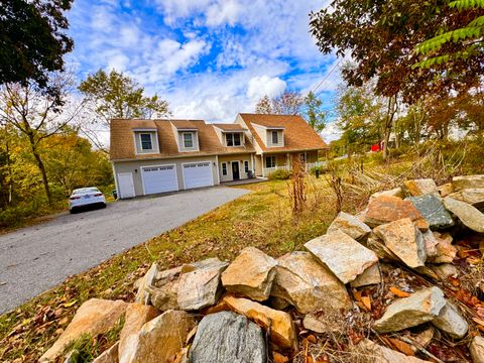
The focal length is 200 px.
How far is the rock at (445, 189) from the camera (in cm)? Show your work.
Opposite edges: (438, 192), (453, 186)
Physical size ≈ 24.2 cm
Size in pixels = sqrt((453 - 438)^2 + (192 - 186)^2) = 16 px
Distance from the camera = focal length * physical size / size in pixels = 200 * 24.2 / 16 = 302.5 cm
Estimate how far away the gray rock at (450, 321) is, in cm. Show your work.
Opposite edges: (439, 312), (467, 332)
Physical size ≈ 23.7 cm
Size in pixels = sqrt((467 - 439)^2 + (332 - 312)^2) = 34 px
Distance from the camera = focal length * physical size / size in pixels = 200 * 23.7 / 34 = 139.4 cm
